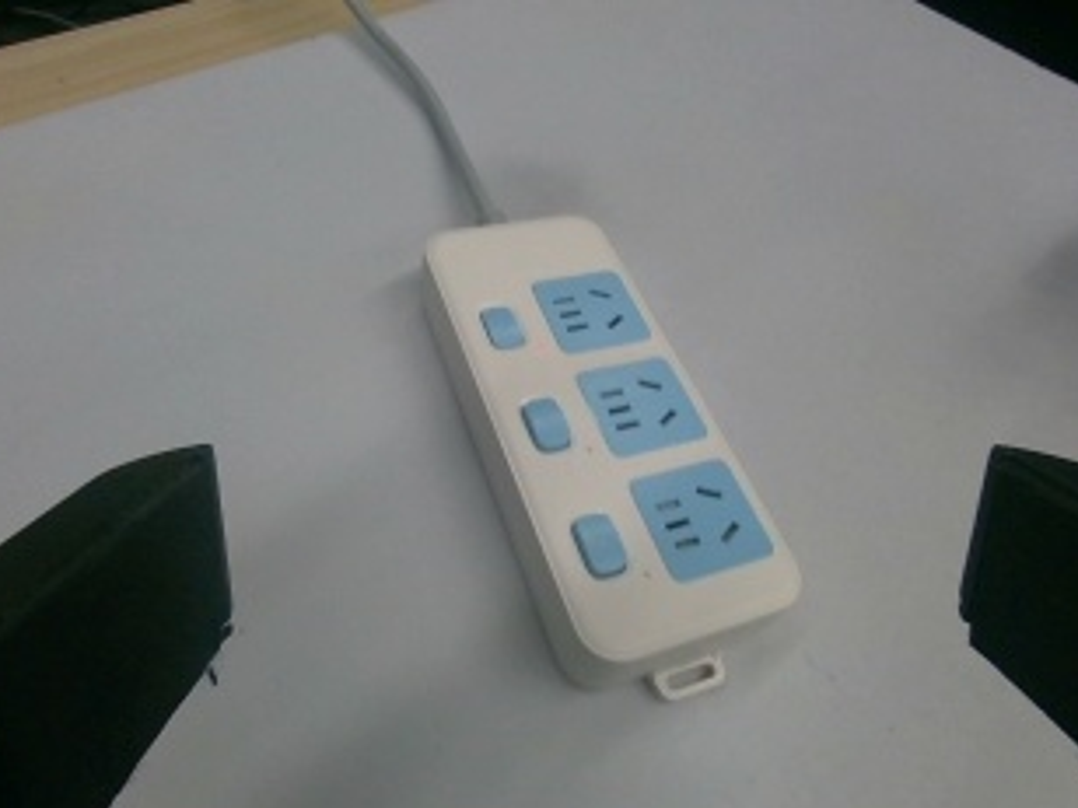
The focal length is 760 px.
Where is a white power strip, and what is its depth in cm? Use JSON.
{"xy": [652, 550], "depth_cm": 21.4}
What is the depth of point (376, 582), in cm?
22.8
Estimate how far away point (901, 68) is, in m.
0.47
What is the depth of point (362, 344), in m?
0.28
